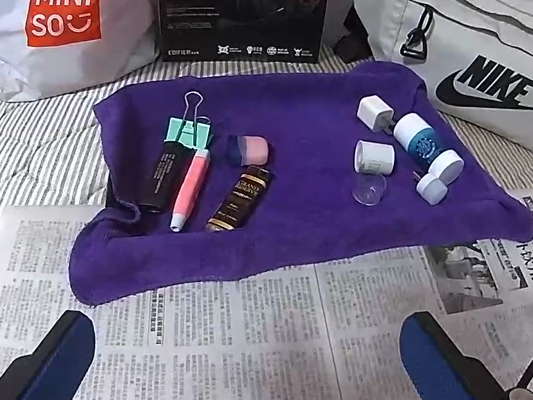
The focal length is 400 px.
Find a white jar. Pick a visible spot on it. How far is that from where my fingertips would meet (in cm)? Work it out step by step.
Where the fingertips would meet: pixel (247, 308), depth: about 13.1 cm
White jar: pixel (374, 158), depth: about 33.8 cm
Forward = object depth - fingertip depth = 33.8 - 13.1 = 20.7 cm
Right of the fingertips: about 11.3 cm
Down from the fingertips: about -7.7 cm
Distance = sqrt(forward^2 + right^2 + down^2) = sqrt(20.7^2 + 11.3^2 + (-7.7)^2) = 24.8 cm
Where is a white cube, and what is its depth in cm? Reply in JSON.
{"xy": [373, 113], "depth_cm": 39.0}
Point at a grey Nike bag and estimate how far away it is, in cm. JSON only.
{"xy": [492, 42], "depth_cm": 36.4}
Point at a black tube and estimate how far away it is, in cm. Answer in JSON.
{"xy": [167, 174], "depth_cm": 33.4}
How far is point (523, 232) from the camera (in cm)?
30.7
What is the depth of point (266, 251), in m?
0.28
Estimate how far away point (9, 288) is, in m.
0.26
